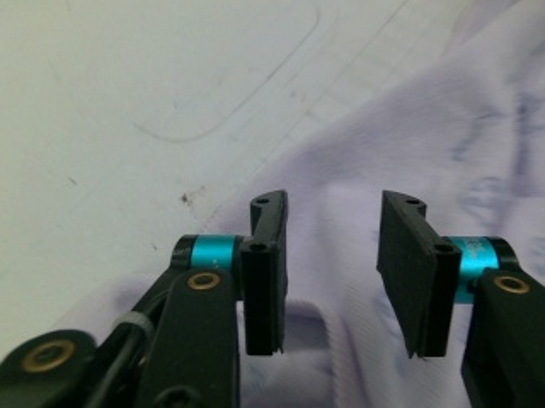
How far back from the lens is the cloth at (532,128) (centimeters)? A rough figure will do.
It's 19 cm away.
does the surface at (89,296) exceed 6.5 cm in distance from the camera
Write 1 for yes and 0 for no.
1
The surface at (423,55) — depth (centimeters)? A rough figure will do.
Its depth is about 22 cm.
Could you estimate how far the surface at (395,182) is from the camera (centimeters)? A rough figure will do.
The depth is 18 cm.
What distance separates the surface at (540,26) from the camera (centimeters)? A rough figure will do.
The camera is 22 cm from the surface at (540,26).
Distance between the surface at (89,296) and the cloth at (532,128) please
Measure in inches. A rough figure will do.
Estimated: 9 in.
